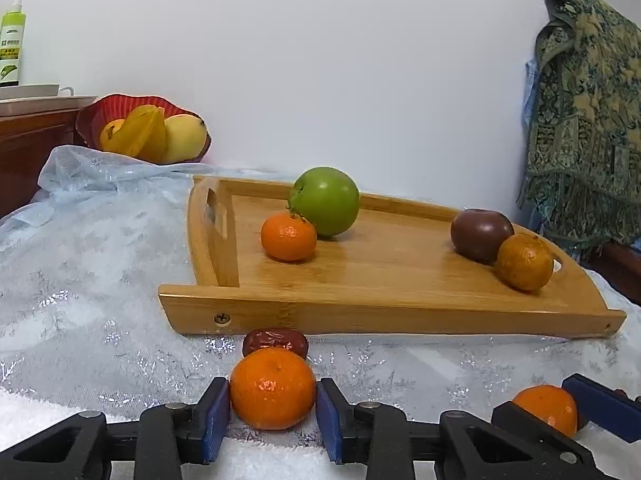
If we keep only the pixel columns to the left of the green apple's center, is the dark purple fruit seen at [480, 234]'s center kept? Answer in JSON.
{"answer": "no"}
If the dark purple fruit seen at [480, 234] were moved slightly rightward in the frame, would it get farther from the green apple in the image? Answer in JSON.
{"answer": "yes"}
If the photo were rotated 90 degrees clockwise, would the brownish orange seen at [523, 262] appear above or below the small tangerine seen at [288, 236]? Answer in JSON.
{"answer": "below"}
